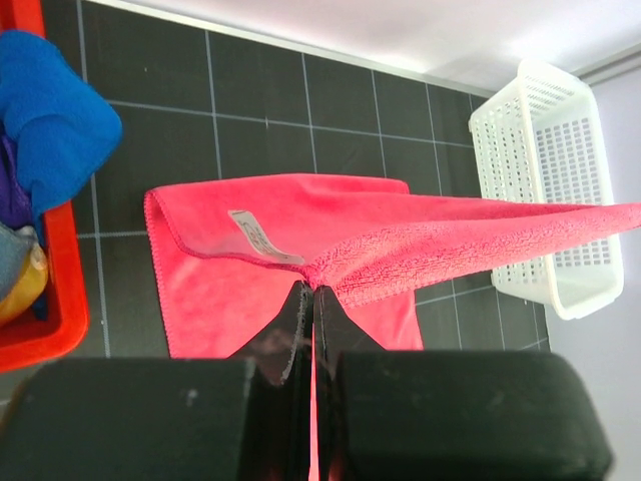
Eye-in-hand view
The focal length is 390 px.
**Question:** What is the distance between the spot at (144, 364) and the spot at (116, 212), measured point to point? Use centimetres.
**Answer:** 31.6 cm

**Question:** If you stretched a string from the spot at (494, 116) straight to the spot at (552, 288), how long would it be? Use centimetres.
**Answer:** 25.0 cm

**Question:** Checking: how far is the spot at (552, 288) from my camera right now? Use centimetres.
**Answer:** 48.9 cm

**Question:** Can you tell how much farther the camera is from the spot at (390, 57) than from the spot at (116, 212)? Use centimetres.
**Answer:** 19.5 cm

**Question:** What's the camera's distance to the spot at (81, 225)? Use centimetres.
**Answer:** 29.6 cm

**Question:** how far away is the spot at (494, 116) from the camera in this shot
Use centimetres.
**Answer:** 55.8 cm

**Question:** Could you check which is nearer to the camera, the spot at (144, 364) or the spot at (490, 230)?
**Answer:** The spot at (144, 364)

